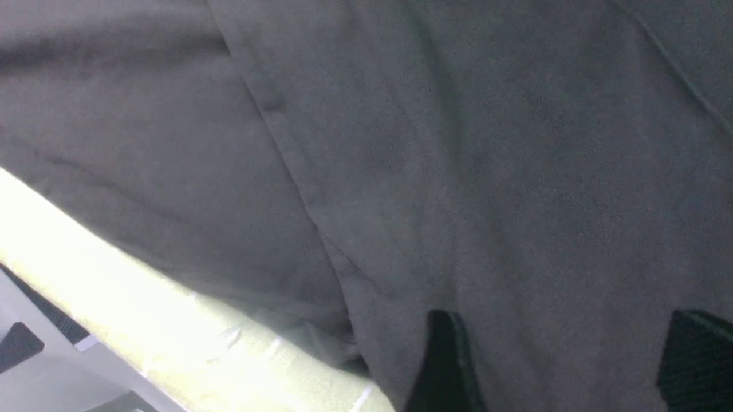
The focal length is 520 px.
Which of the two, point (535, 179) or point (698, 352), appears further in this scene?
point (535, 179)

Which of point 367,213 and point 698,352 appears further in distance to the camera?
point 367,213

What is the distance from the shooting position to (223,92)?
0.27 meters

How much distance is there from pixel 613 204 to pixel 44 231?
11.08 inches

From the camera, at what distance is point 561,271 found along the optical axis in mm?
232

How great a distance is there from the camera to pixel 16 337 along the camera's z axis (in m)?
0.47

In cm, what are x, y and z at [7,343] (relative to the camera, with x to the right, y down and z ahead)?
(-33.7, 11.7, 47.4)

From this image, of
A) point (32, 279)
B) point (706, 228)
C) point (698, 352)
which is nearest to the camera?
point (698, 352)

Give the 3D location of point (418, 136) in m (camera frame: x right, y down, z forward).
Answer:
(0.020, -0.038, 0.250)

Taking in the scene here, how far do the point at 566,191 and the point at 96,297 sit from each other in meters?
0.23

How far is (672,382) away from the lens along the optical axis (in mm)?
105

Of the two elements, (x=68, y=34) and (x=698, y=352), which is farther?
(x=68, y=34)

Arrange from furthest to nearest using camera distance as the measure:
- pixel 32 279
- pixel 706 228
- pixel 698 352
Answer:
pixel 32 279 > pixel 706 228 > pixel 698 352

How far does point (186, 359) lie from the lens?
24.8cm

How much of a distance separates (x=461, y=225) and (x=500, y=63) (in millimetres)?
80

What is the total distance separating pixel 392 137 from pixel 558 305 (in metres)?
0.11

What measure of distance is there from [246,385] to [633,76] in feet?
0.74

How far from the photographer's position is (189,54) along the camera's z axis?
0.27 metres

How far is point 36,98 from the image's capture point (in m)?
0.28

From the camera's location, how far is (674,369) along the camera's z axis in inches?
4.12

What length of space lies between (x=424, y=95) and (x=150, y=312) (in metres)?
0.17

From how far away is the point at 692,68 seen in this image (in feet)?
0.76

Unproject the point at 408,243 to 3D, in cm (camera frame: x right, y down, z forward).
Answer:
(1.4, 1.3, 24.2)
